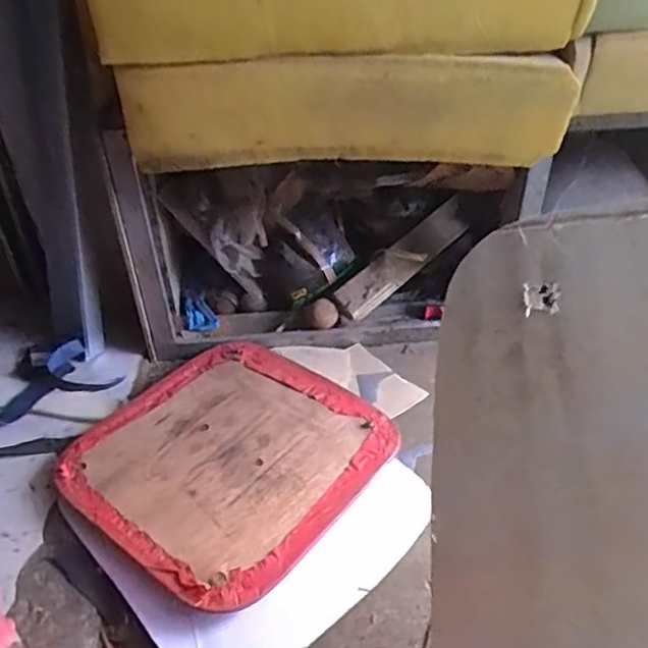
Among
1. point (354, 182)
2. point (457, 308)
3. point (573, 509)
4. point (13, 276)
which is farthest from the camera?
point (13, 276)

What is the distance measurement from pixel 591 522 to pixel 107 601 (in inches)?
22.61

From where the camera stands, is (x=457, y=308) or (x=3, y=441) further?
(x=3, y=441)

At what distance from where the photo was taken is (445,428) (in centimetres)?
29.2

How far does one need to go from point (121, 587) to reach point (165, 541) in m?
0.063

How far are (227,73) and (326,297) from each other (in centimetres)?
39.8

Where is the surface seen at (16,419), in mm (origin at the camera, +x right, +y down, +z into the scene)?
(-424, 131, 822)

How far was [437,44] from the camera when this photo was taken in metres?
0.703

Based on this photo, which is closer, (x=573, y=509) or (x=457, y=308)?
(x=573, y=509)

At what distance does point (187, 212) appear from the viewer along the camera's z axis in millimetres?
976

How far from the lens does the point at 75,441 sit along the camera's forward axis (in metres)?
0.786

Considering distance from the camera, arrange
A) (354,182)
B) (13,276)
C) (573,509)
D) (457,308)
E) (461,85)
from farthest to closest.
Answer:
(13,276) → (354,182) → (461,85) → (457,308) → (573,509)

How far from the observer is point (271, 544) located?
664mm

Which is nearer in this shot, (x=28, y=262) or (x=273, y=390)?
(x=273, y=390)

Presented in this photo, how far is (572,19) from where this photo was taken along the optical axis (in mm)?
694

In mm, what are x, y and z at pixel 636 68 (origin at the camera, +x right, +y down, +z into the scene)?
(386, -315, 736)

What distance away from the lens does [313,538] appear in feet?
2.216

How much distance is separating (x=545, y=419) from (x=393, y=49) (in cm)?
57.0

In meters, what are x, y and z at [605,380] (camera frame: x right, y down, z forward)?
(0.128, 0.026, 0.270)

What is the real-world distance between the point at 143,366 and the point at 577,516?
30.66 inches

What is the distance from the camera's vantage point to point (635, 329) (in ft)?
0.894

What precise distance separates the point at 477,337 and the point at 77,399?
70.5cm

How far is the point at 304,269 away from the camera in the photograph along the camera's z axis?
1.012m
